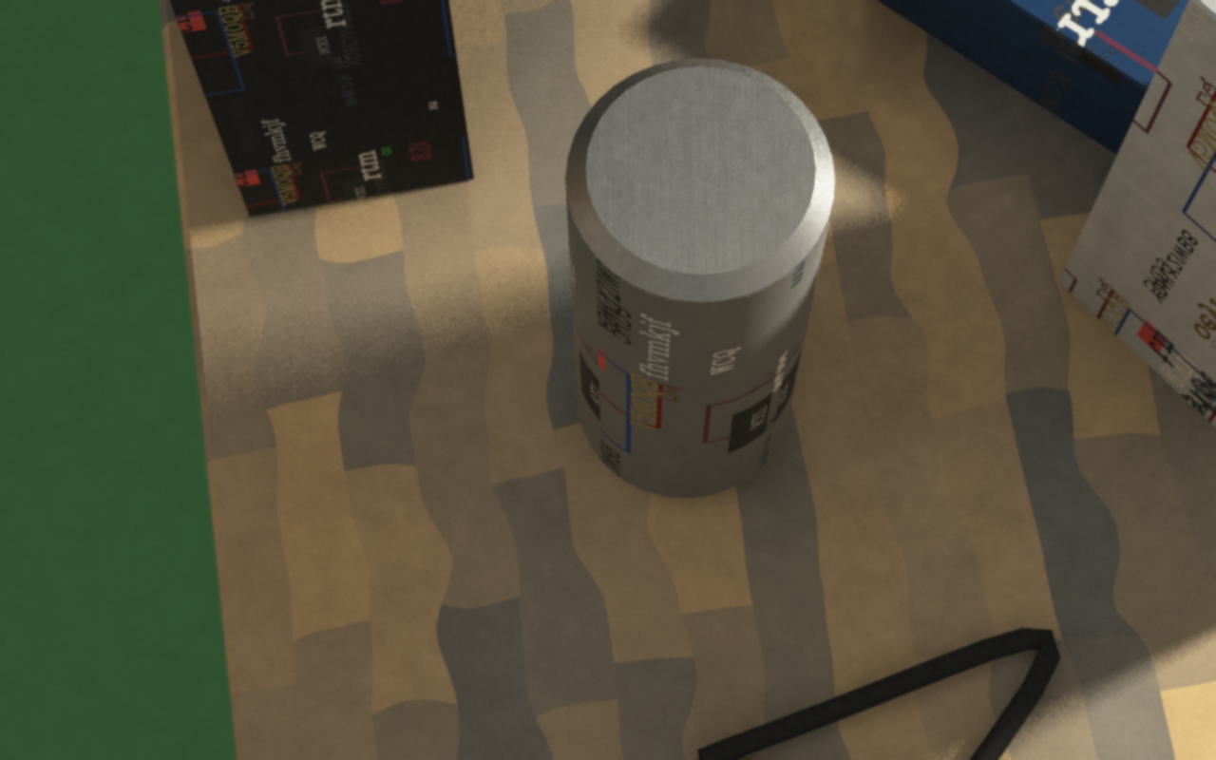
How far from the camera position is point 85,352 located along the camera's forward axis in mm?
1565

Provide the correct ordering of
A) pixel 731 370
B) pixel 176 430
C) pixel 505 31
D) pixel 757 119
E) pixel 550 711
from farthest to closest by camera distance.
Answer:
pixel 176 430 → pixel 505 31 → pixel 550 711 → pixel 731 370 → pixel 757 119

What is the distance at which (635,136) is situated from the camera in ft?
1.449

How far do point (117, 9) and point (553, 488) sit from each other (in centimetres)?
119.6

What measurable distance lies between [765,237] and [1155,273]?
13.8 cm

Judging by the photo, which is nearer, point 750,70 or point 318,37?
point 750,70

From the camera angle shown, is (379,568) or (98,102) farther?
(98,102)

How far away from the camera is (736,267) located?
43.2 centimetres

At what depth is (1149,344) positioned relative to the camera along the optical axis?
0.558 meters

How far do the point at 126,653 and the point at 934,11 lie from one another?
40.37 inches

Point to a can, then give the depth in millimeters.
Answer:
(693, 270), 432 millimeters

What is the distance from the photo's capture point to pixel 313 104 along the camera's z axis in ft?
1.748

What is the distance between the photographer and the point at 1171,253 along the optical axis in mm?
518

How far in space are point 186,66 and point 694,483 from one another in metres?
0.181

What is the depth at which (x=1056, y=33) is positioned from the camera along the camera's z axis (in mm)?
560

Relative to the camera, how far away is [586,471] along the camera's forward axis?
55.8 centimetres

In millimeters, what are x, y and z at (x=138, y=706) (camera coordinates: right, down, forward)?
(-309, 214, 1477)

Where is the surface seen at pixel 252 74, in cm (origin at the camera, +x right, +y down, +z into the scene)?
(-8.1, -7.0, 51.5)
